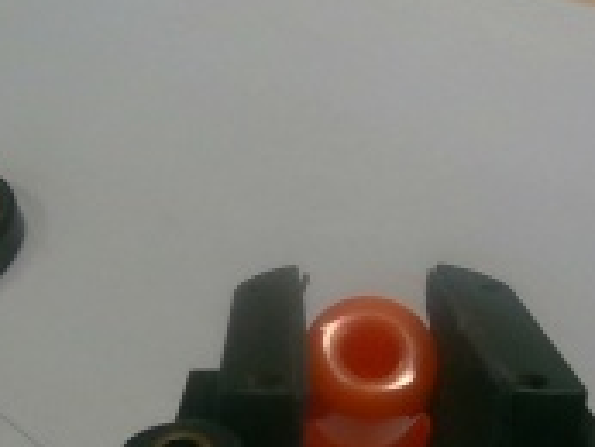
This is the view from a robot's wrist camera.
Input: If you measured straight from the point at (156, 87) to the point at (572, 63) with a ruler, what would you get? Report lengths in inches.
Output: Looks like 7.0 in.
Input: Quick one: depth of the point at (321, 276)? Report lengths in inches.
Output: Depth: 9.5 in.
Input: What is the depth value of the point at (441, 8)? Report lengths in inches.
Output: Looks like 14.2 in.
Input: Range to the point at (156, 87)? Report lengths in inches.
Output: Somewhere near 13.1 in.
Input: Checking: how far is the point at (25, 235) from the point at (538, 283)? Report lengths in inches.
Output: Roughly 6.9 in in a straight line.
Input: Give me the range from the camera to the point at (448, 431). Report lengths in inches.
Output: 3.4 in or so.
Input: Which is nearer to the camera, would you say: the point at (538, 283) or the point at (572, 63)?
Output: The point at (538, 283) sits closer.
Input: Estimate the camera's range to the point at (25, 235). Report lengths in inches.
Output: Looks like 10.6 in.
